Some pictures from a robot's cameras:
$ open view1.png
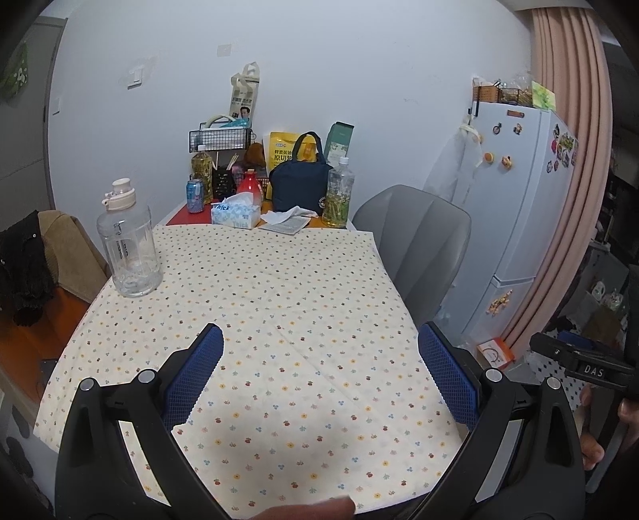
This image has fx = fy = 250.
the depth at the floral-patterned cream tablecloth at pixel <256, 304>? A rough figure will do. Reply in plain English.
The floral-patterned cream tablecloth at pixel <256, 304> sits about 44 centimetres away.
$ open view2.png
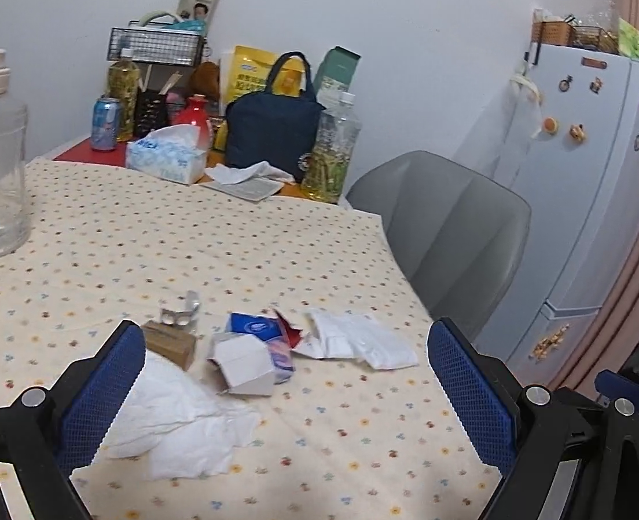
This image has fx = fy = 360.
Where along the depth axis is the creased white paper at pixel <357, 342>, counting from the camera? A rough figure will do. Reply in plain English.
Maybe 34 centimetres.
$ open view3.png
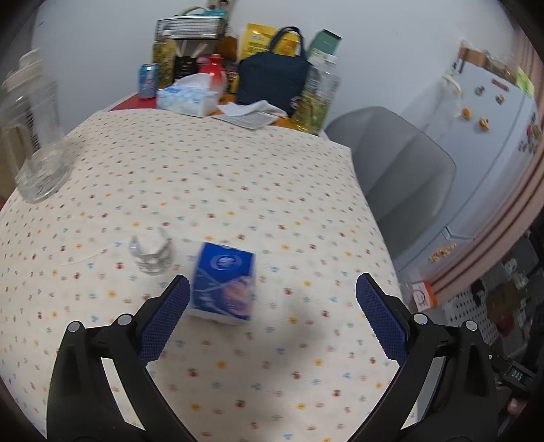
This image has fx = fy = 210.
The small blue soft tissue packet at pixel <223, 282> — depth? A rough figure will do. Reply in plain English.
Depth: 17 centimetres.
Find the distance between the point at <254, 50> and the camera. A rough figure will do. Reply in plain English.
I'd say 54 centimetres.
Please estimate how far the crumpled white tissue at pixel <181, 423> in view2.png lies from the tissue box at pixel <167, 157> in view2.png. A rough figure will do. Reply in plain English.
The distance is about 50 centimetres.
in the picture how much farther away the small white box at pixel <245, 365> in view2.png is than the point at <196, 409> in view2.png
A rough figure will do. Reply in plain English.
The small white box at pixel <245, 365> in view2.png is farther by 4 centimetres.
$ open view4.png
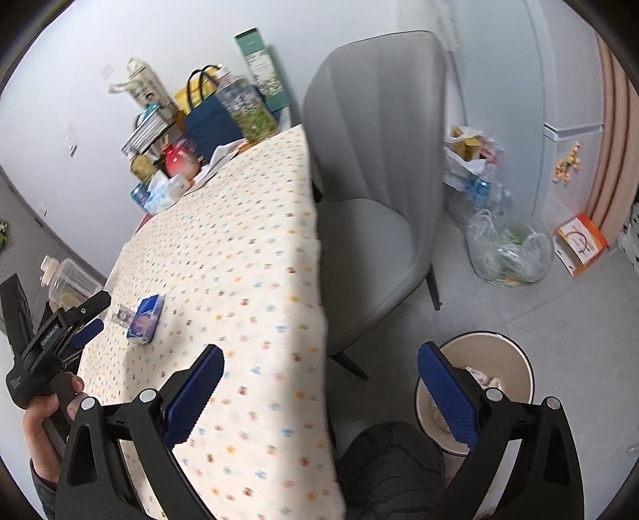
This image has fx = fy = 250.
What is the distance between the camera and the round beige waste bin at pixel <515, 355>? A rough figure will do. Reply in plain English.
The round beige waste bin at pixel <515, 355> sits about 35 centimetres away.
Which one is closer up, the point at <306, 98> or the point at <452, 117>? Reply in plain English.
The point at <306, 98>, I think.
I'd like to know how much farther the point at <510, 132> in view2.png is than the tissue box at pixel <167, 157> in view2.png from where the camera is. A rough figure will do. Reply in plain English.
It's 58 centimetres deeper.
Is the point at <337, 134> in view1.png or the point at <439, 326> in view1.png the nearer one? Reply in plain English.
The point at <337, 134> in view1.png, by the look of it.
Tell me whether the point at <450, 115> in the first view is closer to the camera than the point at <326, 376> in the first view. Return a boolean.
false
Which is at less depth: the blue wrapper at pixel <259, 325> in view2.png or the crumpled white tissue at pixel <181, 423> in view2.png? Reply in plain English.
The crumpled white tissue.
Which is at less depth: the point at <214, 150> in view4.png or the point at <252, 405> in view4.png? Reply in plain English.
The point at <252, 405> in view4.png is closer to the camera.
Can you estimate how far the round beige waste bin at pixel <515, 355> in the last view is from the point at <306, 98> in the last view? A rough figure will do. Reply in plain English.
That's roughly 81 centimetres.
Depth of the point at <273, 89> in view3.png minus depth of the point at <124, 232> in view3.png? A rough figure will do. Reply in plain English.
It's 32 centimetres farther away.
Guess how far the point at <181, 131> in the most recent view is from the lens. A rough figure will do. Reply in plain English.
The camera is 74 centimetres from the point at <181, 131> in the most recent view.
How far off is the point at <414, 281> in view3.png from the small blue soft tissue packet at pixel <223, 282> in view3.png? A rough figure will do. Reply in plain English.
Around 137 centimetres.
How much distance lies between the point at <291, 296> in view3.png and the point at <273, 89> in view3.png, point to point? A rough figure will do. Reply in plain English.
About 54 centimetres, straight-line.
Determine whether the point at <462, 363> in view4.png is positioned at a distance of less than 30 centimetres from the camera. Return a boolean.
false
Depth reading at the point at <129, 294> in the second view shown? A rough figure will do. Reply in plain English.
Maybe 32 centimetres.
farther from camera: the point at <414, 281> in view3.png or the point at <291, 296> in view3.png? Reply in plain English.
I'd go with the point at <414, 281> in view3.png.
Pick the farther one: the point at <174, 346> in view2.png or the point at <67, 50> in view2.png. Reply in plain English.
Looks like the point at <67, 50> in view2.png.
